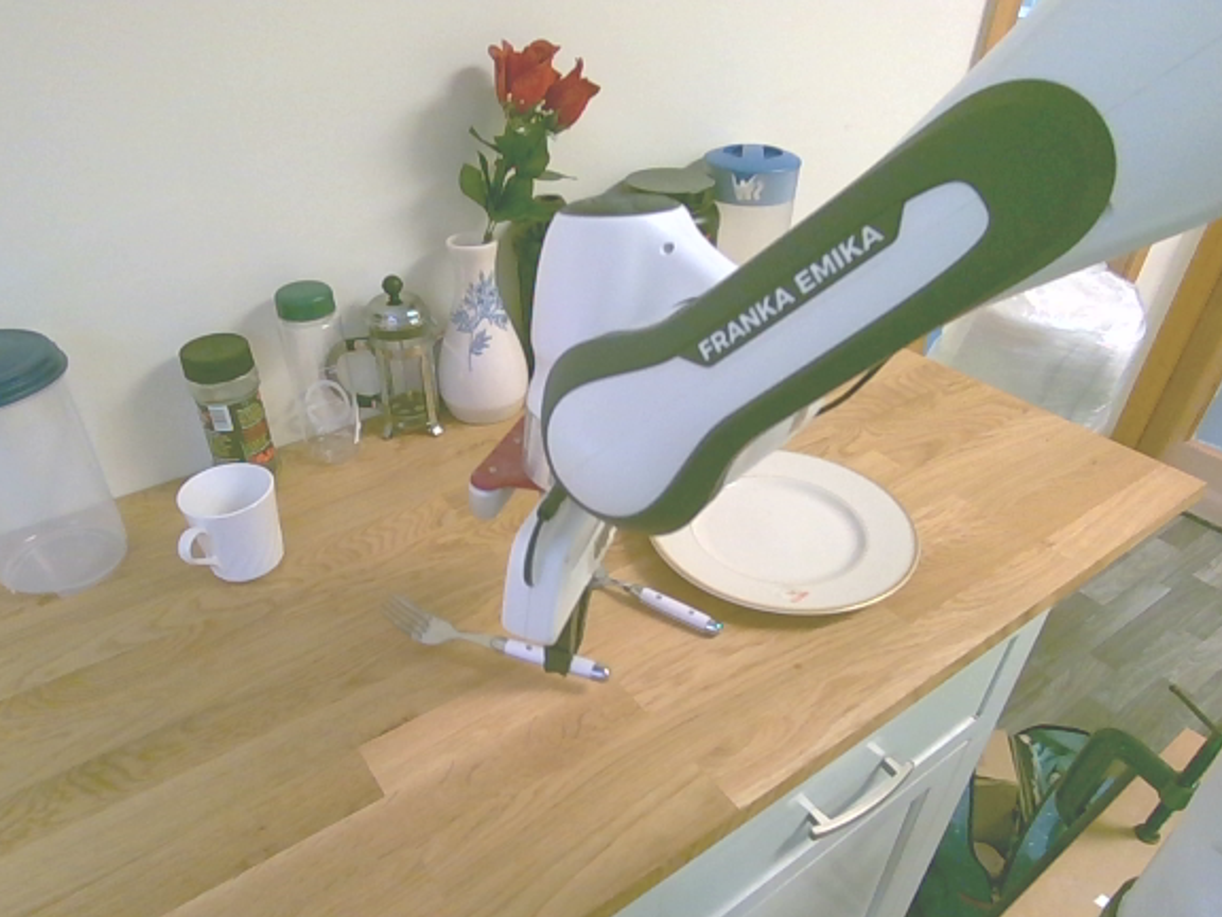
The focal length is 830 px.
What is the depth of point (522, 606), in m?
0.509
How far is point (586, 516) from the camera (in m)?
0.522
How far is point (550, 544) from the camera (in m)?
0.493
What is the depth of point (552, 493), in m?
0.501
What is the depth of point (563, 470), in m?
0.397
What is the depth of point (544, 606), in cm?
50.4
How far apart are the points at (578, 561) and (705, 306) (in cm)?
23.2
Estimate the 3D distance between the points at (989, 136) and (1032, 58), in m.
0.031
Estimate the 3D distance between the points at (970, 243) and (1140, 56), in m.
0.069
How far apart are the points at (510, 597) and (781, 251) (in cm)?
27.1
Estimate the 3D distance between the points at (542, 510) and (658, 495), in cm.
12.4
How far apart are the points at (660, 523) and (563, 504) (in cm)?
13.5
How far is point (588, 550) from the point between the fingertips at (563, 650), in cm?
13.2
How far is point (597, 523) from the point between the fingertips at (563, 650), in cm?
13.5
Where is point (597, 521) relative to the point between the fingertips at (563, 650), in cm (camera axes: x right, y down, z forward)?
2.2, -10.3, -8.8
